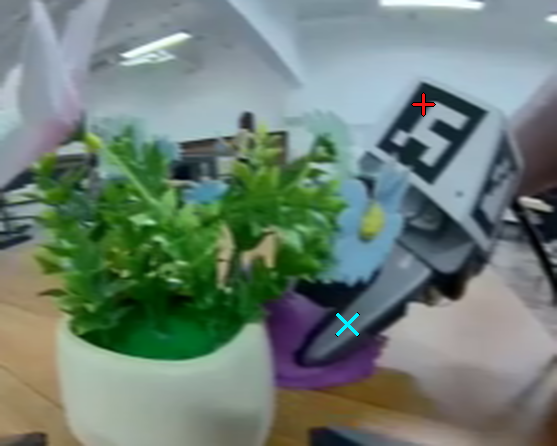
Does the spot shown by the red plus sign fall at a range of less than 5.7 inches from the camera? No.
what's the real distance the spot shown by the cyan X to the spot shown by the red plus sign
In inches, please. The spot shown by the cyan X and the spot shown by the red plus sign are 5.5 inches apart.
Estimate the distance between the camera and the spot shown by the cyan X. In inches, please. As far as I can tell, the spot shown by the cyan X is 7.3 inches from the camera.
